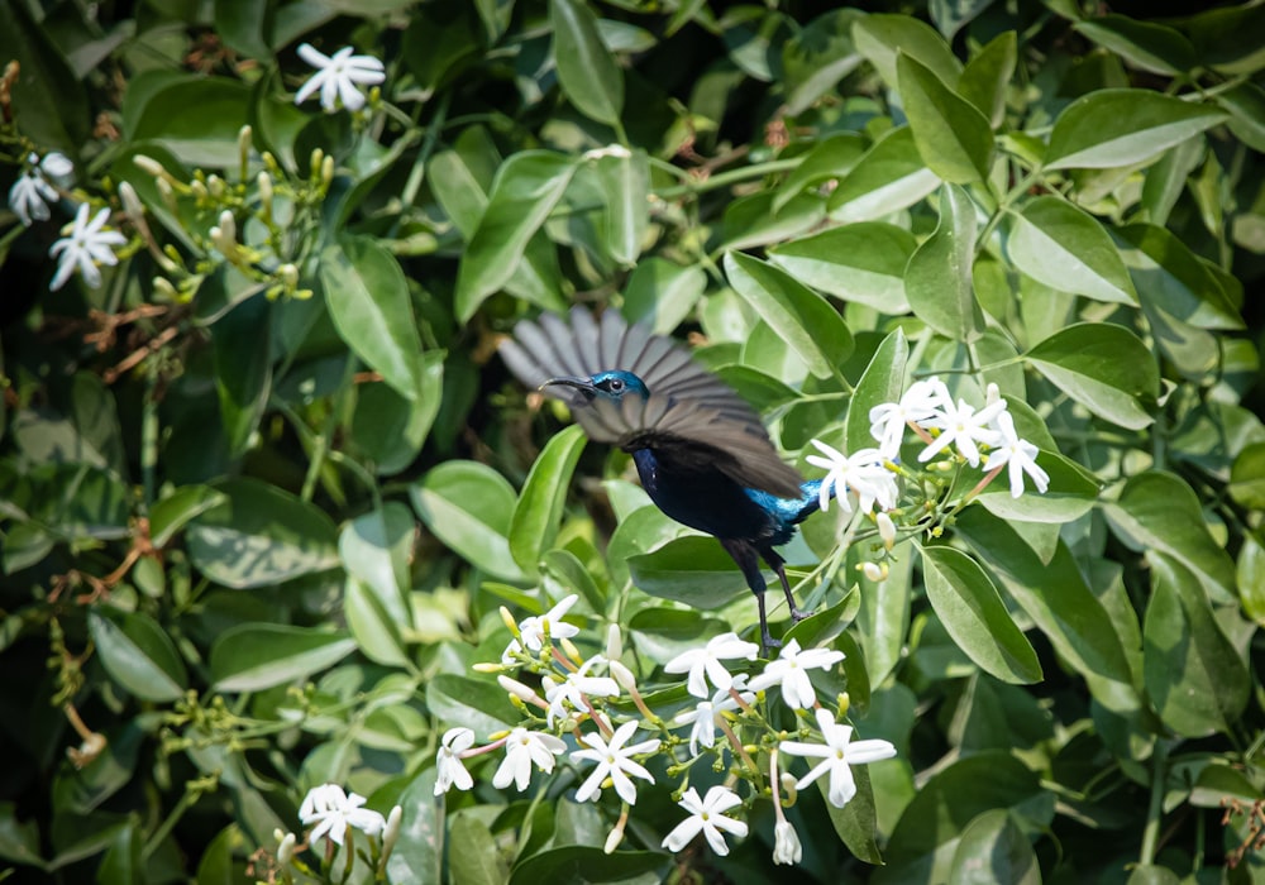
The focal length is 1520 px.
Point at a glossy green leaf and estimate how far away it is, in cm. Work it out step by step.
Position in the image: (1056, 606)
Edge pixels: (970, 507), (1137, 704)
Span in the image = sqrt((1137 - 970)^2 + (704 - 507)^2) = 258 px
Physical span: about 4.4 cm
Depth = focal length * physical span / span in the image = 1520 * 4.4 / 258 = 25.9 cm
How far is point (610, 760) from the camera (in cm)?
23.5
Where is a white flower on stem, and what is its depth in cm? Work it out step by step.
Position in the image: (836, 757)
Edge pixels: (779, 749), (894, 755)
Span in the image = sqrt((894 - 779)^2 + (755 - 749)^2) = 115 px
Physical span: about 1.7 cm
Depth = focal length * physical span / span in the image = 1520 * 1.7 / 115 = 22.5 cm
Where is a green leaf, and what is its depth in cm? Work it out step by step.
Position in the image: (1123, 128)
Edge pixels: (1050, 142), (1222, 110)
Span in the image = sqrt((1222 - 1050)^2 + (142 - 110)^2) = 175 px
Physical span: about 3.3 cm
Depth = focal length * physical span / span in the image = 1520 * 3.3 / 175 = 28.7 cm
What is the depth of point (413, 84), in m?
0.358
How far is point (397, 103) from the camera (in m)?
0.359
